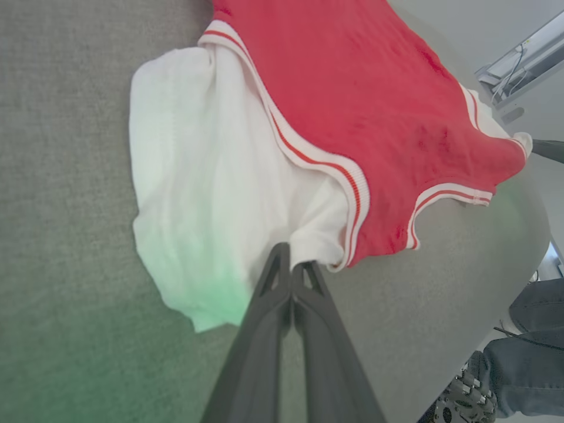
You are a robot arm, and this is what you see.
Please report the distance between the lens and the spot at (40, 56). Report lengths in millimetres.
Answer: about 122 mm
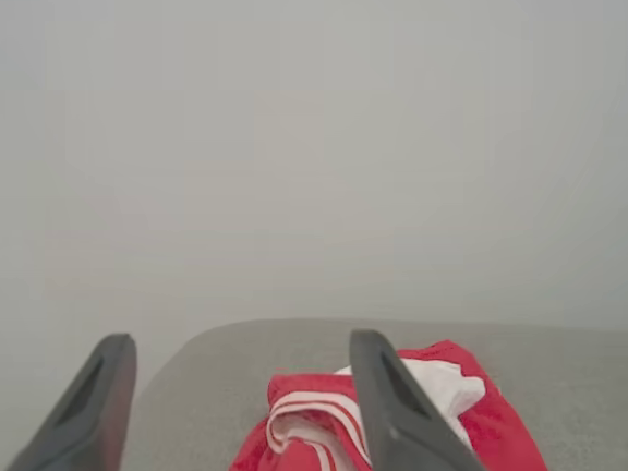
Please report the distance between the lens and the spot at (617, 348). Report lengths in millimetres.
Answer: about 419 mm
